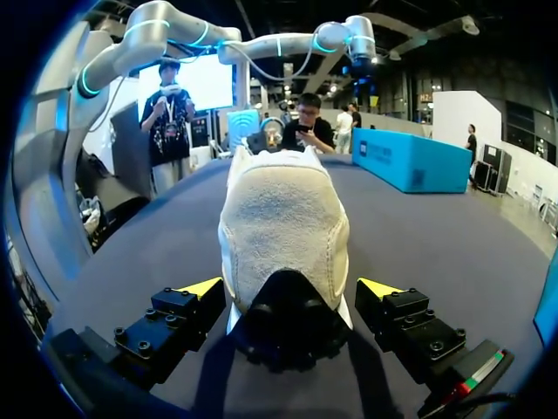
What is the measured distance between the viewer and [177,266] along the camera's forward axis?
0.18m

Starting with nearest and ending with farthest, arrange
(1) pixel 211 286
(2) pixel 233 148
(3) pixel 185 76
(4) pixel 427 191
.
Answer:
(1) pixel 211 286
(4) pixel 427 191
(3) pixel 185 76
(2) pixel 233 148

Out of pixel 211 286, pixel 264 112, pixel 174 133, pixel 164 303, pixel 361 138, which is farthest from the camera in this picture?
pixel 264 112

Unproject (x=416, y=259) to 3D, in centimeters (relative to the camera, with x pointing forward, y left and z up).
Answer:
(18.0, -15.2, -5.5)

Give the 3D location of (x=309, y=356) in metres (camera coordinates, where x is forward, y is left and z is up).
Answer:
(0.100, -0.013, -0.099)

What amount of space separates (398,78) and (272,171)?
7780mm

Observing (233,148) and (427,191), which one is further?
(233,148)

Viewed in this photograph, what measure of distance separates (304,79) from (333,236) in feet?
24.54

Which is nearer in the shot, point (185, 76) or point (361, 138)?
point (361, 138)

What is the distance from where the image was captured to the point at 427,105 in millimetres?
4163

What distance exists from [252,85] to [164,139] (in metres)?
5.12

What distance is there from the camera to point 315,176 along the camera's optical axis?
0.222 ft

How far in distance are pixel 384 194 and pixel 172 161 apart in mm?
1480

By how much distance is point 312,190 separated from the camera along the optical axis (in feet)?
0.22

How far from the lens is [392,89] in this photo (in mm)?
4934

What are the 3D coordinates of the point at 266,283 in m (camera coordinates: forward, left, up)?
(0.067, 0.009, -0.026)

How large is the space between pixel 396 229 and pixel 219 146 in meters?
4.66

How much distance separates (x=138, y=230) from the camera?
0.837 ft

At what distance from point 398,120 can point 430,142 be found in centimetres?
642.7

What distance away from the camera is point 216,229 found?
0.26 metres

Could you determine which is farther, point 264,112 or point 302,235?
point 264,112

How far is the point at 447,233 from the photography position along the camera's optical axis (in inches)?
8.59

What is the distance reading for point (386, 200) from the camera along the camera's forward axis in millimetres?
341
